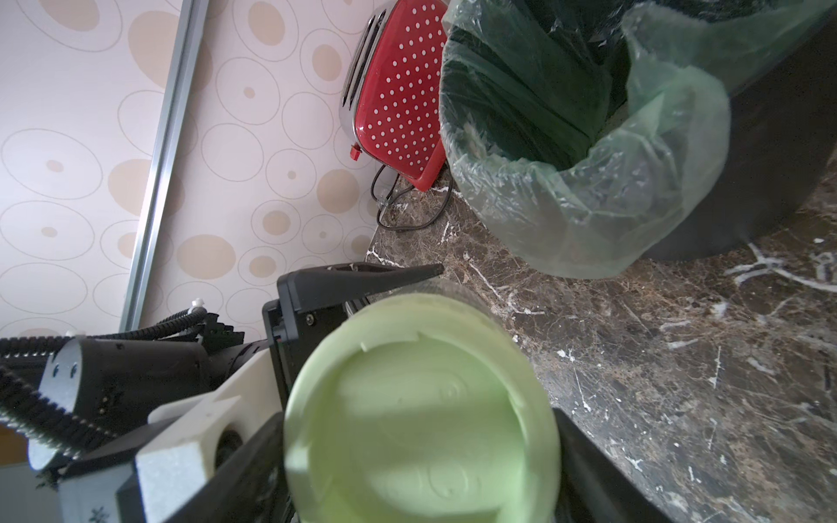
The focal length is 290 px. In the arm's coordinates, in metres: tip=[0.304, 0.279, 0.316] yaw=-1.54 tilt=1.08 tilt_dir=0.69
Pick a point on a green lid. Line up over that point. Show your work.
Green lid: at (423, 433)
Going straight down, the gripper lands at: (418, 426)
Gap right in the picture ≈ 0.014 m
Gap up in the picture ≈ 0.003 m
Picture right, in the arm's axes = (cos(yaw), sin(yaw)) = (cos(-1.54), sin(-1.54)) = (0.031, -1.000)
Picture up, in the arm's axes = (-sin(yaw), cos(yaw)) = (1.000, 0.031)
Move = gap right × picture right + gap up × picture up = 0.014 × (0.031, -1.000) + 0.003 × (1.000, 0.031) = (0.003, -0.014) m
Target = tip + move = (0.304, 0.279) + (0.003, -0.014) = (0.307, 0.265) m
Distance to move = √(0.003² + (-0.014)²) = 0.014 m
Lined up before moving (within 0.02 m)? 0.014 < 0.02, so yes
